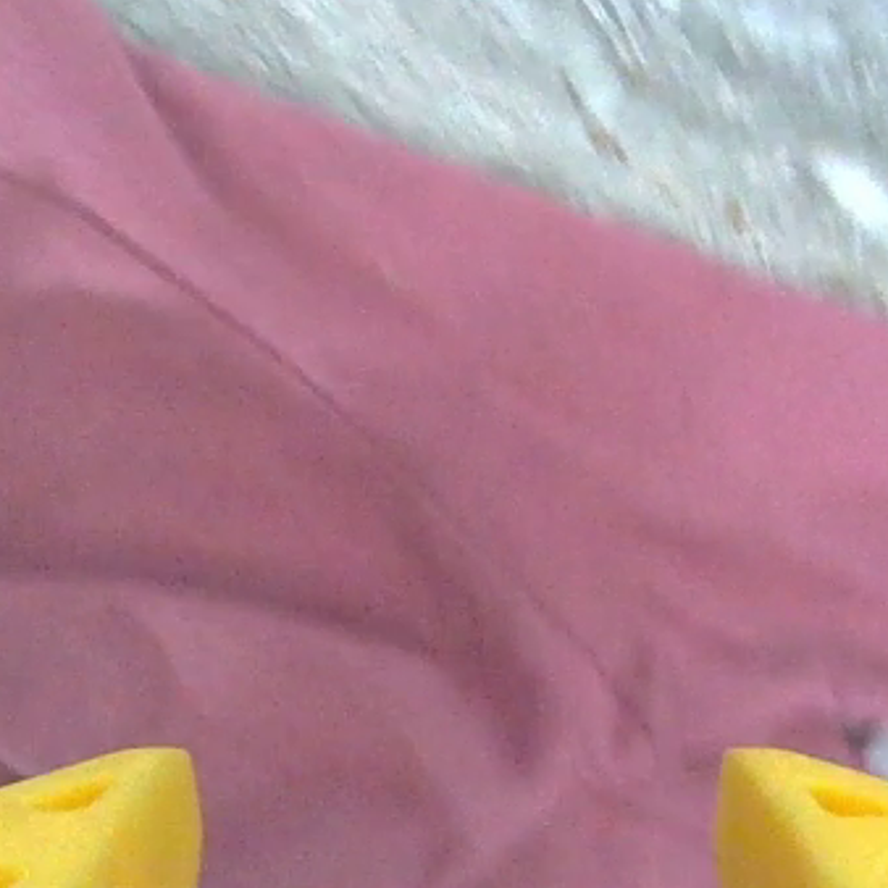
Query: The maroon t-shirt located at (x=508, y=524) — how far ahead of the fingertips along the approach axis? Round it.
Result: About 11 centimetres
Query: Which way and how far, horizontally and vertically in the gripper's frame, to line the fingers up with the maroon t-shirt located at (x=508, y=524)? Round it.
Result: Right by 1 centimetre, down by 4 centimetres
